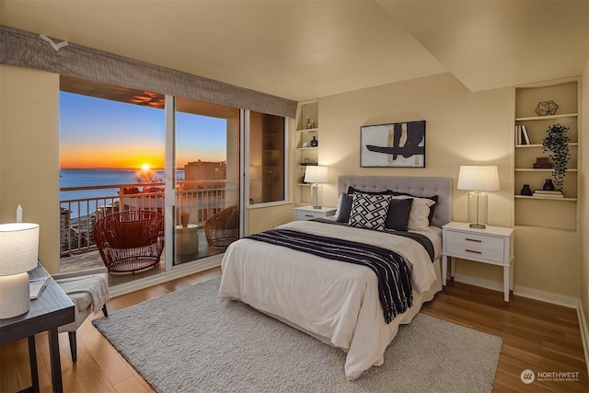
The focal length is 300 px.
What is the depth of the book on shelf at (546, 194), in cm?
298.2
